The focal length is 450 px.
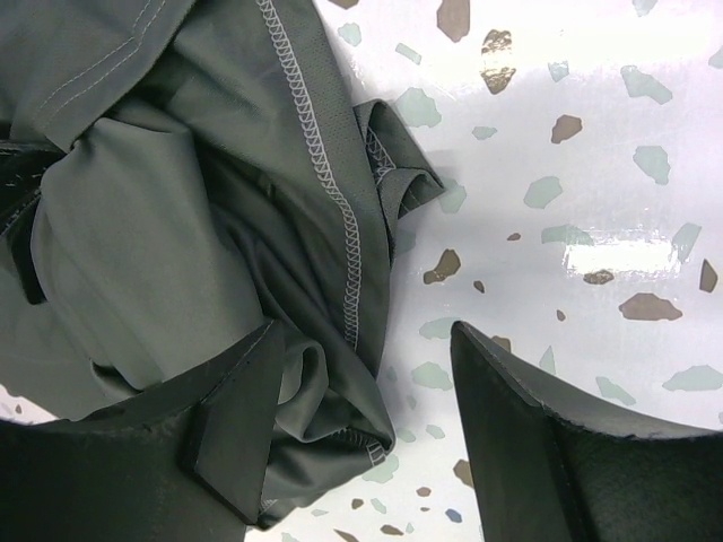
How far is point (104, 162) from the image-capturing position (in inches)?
6.62

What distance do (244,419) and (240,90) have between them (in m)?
0.128

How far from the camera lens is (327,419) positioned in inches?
8.00

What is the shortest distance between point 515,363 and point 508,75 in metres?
0.107

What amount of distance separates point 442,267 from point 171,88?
136 mm

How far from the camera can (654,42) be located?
0.141 meters

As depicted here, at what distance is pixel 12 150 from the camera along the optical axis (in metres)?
0.192

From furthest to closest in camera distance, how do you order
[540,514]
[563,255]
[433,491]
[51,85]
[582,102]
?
1. [433,491]
2. [51,85]
3. [563,255]
4. [582,102]
5. [540,514]

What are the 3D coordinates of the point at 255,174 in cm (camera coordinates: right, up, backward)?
(-4.7, 4.3, -18.3)

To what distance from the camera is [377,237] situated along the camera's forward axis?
0.179m

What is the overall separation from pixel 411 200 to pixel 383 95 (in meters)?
0.042

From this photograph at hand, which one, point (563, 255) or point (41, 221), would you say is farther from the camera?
point (41, 221)

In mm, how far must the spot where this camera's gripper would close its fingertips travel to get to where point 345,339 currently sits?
55

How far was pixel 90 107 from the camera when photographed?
0.597 feet

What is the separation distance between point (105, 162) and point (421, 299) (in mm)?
139

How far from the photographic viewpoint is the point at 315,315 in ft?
0.614

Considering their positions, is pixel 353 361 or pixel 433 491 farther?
pixel 433 491

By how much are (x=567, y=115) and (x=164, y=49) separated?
15.6 cm

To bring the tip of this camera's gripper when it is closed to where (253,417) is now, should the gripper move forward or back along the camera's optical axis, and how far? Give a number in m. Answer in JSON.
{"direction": "back", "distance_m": 0.039}

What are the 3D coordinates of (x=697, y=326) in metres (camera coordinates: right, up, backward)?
(0.124, -0.019, -0.166)

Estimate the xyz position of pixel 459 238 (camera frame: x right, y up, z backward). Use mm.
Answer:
(36, 16, -183)

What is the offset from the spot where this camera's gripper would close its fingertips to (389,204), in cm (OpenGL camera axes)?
(0.9, 4.6, -2.2)

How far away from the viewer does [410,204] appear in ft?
0.588

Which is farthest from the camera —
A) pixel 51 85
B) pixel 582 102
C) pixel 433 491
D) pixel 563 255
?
pixel 433 491

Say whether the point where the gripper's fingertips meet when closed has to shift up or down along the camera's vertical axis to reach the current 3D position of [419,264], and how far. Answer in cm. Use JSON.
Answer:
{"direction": "up", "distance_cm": 2.4}

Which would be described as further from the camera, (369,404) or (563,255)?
(369,404)

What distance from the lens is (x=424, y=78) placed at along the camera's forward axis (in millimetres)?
166
